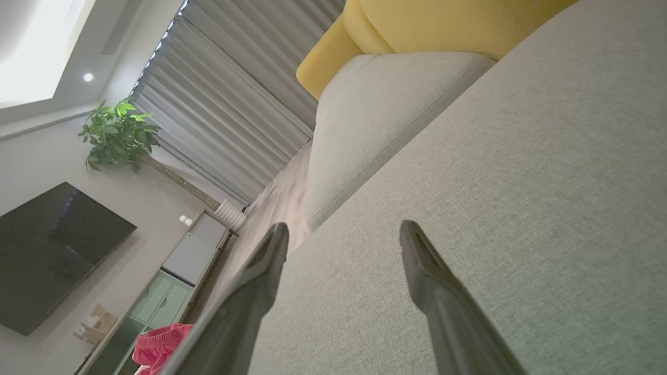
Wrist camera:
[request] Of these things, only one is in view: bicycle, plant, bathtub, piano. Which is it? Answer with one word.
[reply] plant
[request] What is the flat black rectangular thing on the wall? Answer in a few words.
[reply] a television
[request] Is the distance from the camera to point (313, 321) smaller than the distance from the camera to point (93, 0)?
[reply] yes
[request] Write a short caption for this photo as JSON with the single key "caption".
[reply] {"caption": "A tilted view of a living room across a grey sofa seat with a yellow back, with two gripper fingers in front"}
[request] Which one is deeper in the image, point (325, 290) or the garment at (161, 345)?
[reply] garment at (161, 345)
